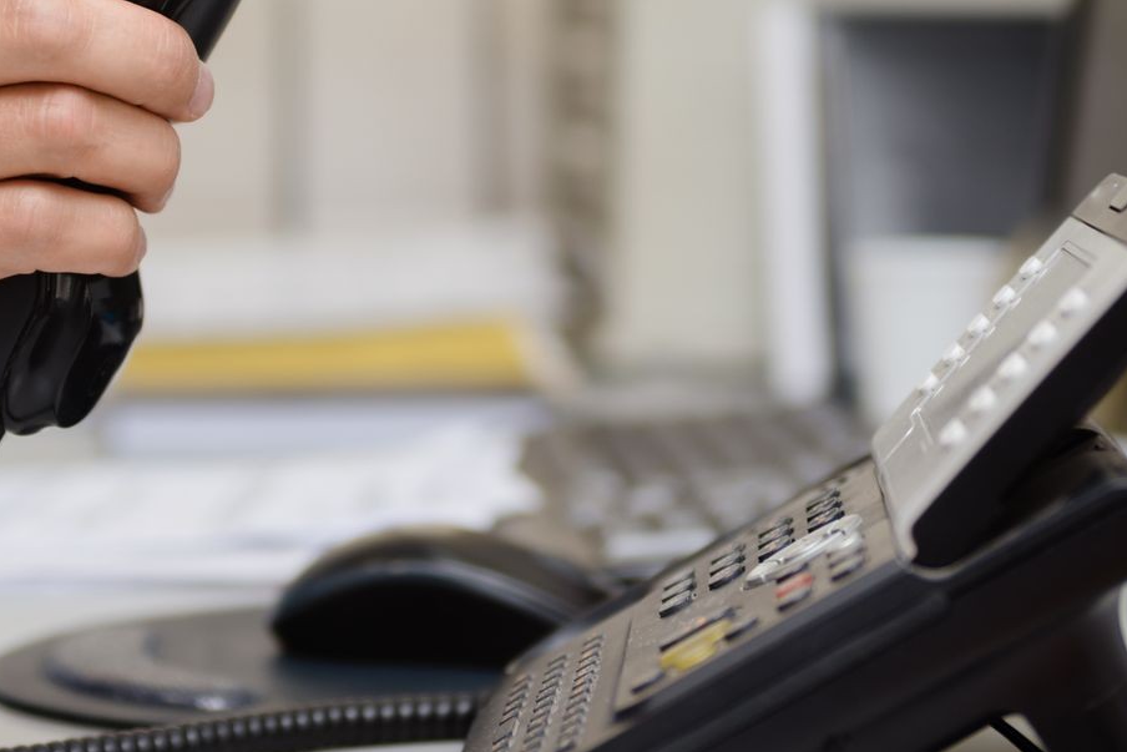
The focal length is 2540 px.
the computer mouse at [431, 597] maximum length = 4.0 inches
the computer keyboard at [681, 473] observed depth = 40.0 inches
